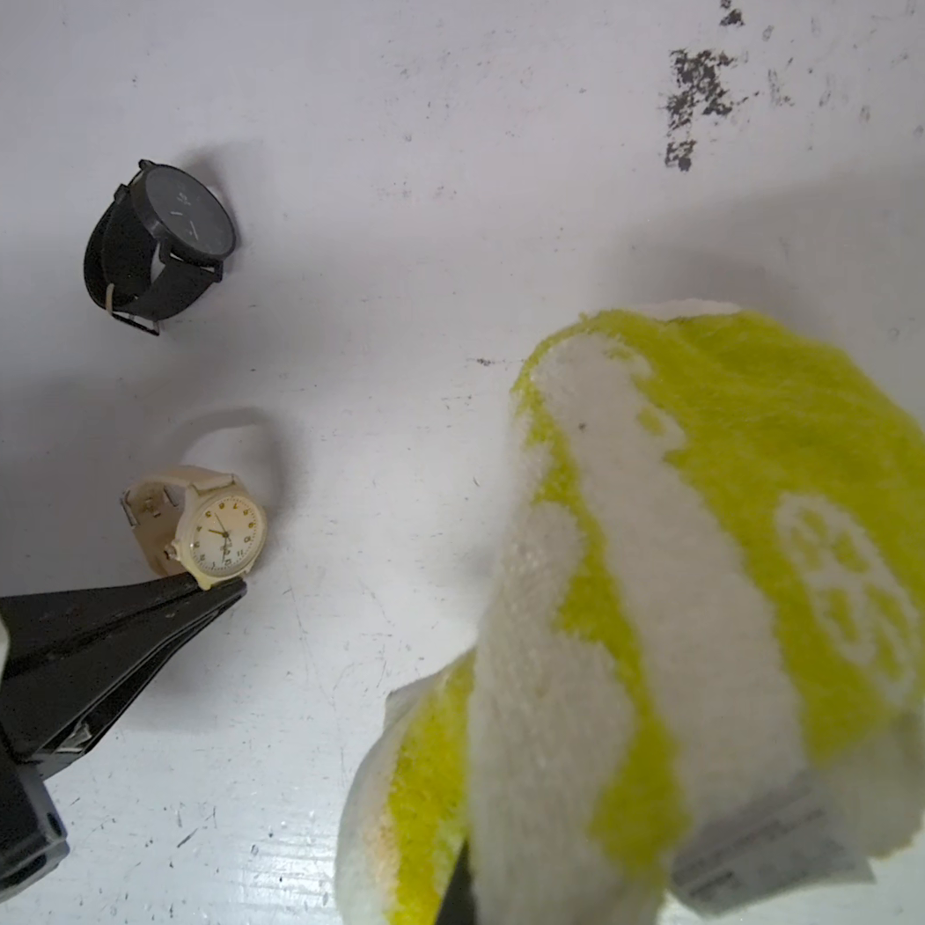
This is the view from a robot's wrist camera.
The camera sees the cream watch at x=194, y=514 at a depth of 21.7cm.
From the image, the width of the black watch at x=165, y=213 is estimated at 5.9cm.
The black watch at x=165, y=213 lies at roughly 23.6cm from the camera.
